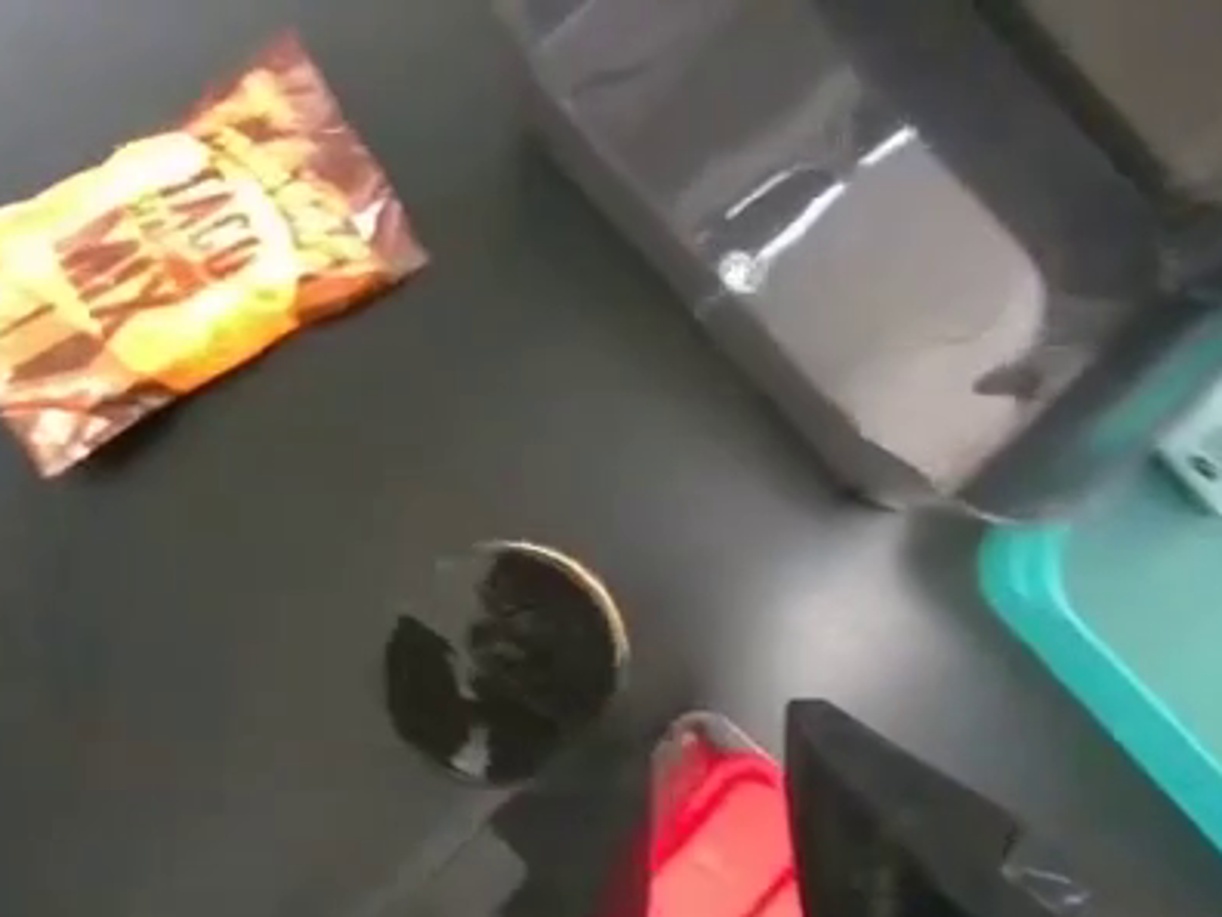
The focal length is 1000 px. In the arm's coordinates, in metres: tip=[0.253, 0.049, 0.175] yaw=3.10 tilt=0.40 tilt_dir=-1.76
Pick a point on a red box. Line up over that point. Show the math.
Red box: at (720, 900)
Where the gripper would land: (628, 659)
Offset right in the image ≈ 0.015 m
Offset up in the image ≈ -0.047 m
Image right, in the arm's axes = (cos(yaw), sin(yaw)) = (cos(3.10), sin(3.10)) = (-0.999, 0.042)
Image up, in the arm's axes = (-sin(yaw), cos(yaw)) = (-0.042, -0.999)
Move = offset right · image right + offset up · image up = 0.015 · (-0.999, 0.042) + (-0.047) · (-0.042, -0.999) = (-0.013, 0.048) m
New position = tip + move = (0.253, 0.049) + (-0.013, 0.048) = (0.240, 0.097) m
Distance to move = √((-0.013)² + 0.048²) = 0.050 m
Lined up to begin with (within 0.02 m)? 0.050 ≥ 0.02, so no
